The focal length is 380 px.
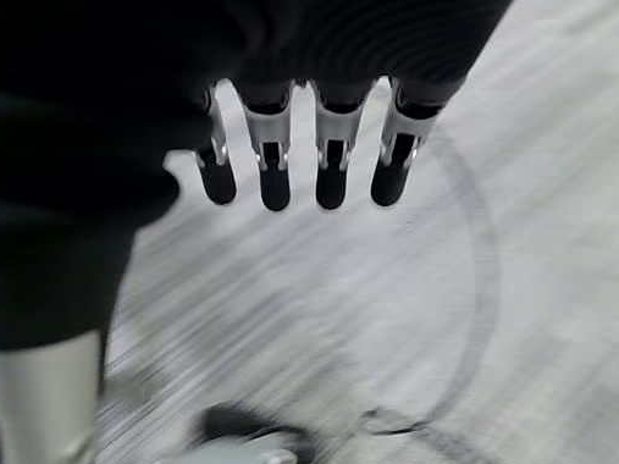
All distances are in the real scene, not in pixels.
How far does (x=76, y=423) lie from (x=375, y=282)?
569 millimetres

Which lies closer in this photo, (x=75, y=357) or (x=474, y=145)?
(x=75, y=357)

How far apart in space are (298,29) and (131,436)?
60.3 centimetres

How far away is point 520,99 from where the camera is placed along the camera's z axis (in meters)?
0.853

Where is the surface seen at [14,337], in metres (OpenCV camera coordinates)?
(-0.071, 0.025, 0.089)

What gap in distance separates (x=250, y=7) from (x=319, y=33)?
25mm

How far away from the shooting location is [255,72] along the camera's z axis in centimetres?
10.7

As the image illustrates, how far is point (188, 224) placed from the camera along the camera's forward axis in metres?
0.711

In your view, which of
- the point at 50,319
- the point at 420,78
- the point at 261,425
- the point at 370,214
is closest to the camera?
the point at 50,319

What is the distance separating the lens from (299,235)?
69.8 centimetres

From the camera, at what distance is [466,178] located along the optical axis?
755 millimetres

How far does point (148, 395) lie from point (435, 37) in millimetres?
604

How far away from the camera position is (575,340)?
59.3 centimetres

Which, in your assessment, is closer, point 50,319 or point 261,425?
point 50,319

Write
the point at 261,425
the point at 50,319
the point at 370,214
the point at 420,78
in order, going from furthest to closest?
the point at 370,214, the point at 261,425, the point at 420,78, the point at 50,319

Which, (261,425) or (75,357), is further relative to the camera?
(261,425)

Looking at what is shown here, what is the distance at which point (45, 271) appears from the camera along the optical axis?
8.6 cm

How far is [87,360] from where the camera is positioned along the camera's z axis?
0.107 metres

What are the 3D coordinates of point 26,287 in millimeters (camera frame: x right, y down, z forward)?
(-64, 13, 85)

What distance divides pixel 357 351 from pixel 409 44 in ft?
1.770

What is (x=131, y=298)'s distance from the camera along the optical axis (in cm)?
63.6

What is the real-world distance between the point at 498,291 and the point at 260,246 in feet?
1.341

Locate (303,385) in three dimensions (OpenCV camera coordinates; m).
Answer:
(-0.009, 0.233, 0.566)
